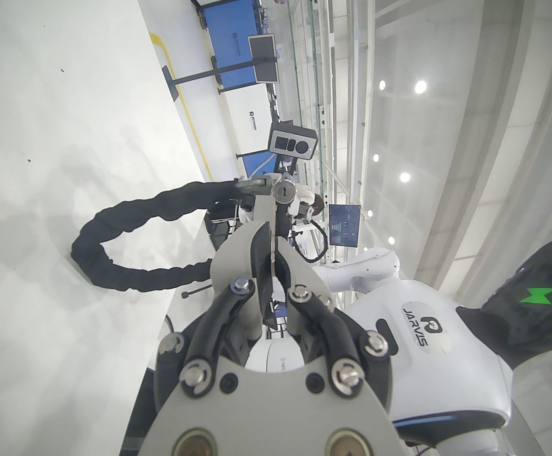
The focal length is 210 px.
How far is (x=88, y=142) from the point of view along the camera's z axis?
264mm

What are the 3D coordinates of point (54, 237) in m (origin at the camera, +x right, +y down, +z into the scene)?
(-0.229, 0.003, 0.204)

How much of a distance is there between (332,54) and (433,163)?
291.9cm

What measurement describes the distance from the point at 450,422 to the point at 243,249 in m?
0.434

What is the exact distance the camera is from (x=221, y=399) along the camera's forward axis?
56 millimetres

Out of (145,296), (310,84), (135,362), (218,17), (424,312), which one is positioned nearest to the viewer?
(135,362)

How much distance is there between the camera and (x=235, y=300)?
8.8 cm

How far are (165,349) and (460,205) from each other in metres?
4.803

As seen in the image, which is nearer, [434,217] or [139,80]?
[139,80]

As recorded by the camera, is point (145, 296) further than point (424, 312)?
No

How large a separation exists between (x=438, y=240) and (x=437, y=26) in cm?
348.9

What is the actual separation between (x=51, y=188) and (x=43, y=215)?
0.034 meters

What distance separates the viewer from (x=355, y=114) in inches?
164.33

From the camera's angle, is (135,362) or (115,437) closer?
(115,437)

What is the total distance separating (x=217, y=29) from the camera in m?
3.390

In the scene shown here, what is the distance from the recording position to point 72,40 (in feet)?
0.804

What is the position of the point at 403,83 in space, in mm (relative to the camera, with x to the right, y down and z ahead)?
(2379, -2700, 3502)

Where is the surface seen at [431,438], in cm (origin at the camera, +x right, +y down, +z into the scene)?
(25.8, 32.5, 28.8)

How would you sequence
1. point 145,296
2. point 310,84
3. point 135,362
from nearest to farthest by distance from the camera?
point 135,362 < point 145,296 < point 310,84

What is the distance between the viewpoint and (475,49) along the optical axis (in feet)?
8.119

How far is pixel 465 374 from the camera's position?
291mm

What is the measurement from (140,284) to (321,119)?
17.568 feet

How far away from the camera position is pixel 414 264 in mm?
4298
